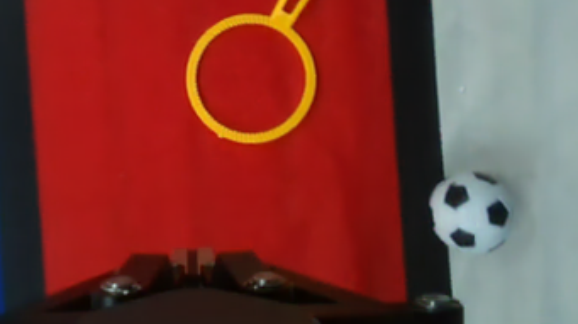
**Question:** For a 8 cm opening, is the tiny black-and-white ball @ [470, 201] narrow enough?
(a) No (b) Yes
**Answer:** (b)

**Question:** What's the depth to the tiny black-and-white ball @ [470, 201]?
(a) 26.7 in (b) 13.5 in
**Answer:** (b)

